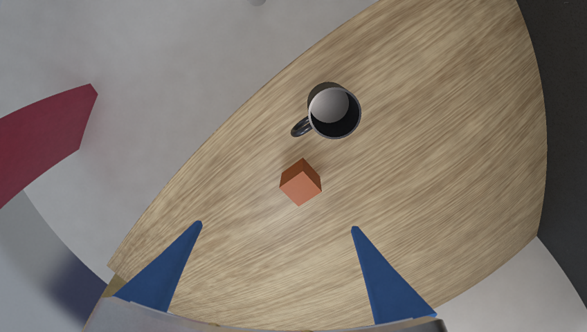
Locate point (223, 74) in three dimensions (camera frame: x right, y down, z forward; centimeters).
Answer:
(-37.0, -48.4, 104.8)

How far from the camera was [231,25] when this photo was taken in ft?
3.036

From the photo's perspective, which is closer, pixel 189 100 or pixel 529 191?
pixel 529 191

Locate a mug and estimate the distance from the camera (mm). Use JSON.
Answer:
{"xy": [330, 112], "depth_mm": 346}

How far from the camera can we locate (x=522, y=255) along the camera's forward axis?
52.7cm

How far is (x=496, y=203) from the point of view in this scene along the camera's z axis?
42.7 centimetres

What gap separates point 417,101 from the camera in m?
0.330

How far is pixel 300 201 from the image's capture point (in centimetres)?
37.2

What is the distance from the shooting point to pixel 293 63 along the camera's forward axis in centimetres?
31.6

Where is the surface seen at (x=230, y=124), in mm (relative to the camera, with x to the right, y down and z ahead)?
(-110, -73, 366)

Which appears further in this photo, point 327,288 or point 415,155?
point 327,288

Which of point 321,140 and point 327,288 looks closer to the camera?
point 321,140

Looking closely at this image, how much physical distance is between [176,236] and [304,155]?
0.410m

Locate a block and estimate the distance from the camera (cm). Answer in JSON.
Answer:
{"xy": [300, 182], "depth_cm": 35.5}

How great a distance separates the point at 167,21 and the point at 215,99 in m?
0.572

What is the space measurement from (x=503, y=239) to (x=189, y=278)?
1119 millimetres

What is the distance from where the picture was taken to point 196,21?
2.976 ft

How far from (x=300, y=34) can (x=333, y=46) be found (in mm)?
794

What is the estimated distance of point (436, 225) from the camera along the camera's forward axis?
0.459m
